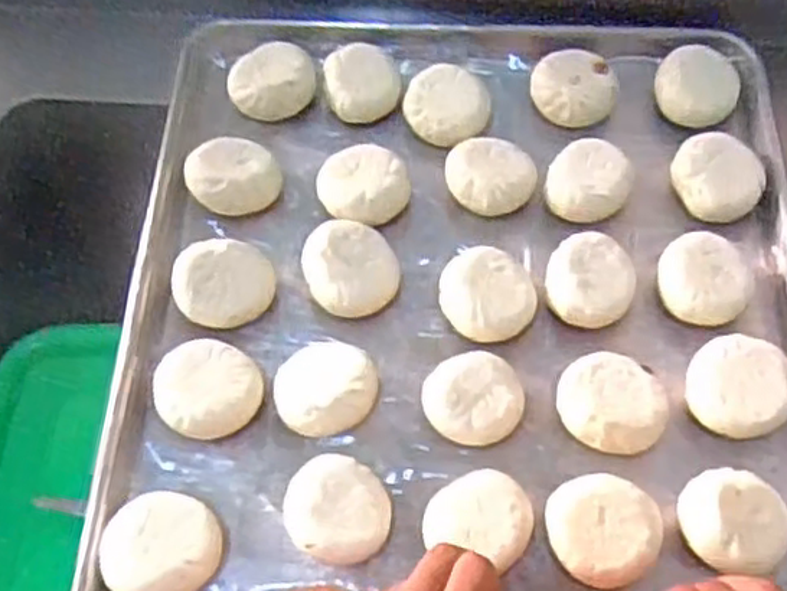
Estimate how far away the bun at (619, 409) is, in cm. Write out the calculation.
Edge pixels: (555, 403), (669, 403)
True size ≈ 6.3 cm
Size in the image = 669 - 555 = 114 px
Focal length ≈ 900 px
Distance = focal length * true size / size in the image = 900 * 6.3 / 114 = 49.7 cm
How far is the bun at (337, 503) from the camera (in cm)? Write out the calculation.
Edge pixels: (337, 453), (337, 565)
True size ≈ 6.0 cm
Size in the image = 565 - 453 = 112 px
Distance = focal length * true size / size in the image = 900 * 6.0 / 112 = 48.2 cm
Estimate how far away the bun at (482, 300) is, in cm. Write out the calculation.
Edge pixels: (438, 296), (538, 296)
True size ≈ 6.0 cm
Size in the image = 538 - 438 = 100 px
Distance = focal length * true size / size in the image = 900 * 6.0 / 100 = 54.0 cm
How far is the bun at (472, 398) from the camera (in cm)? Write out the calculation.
Edge pixels: (420, 398), (525, 398)
True size ≈ 6.0 cm
Size in the image = 525 - 420 = 105 px
Distance = focal length * true size / size in the image = 900 * 6.0 / 105 = 51.4 cm
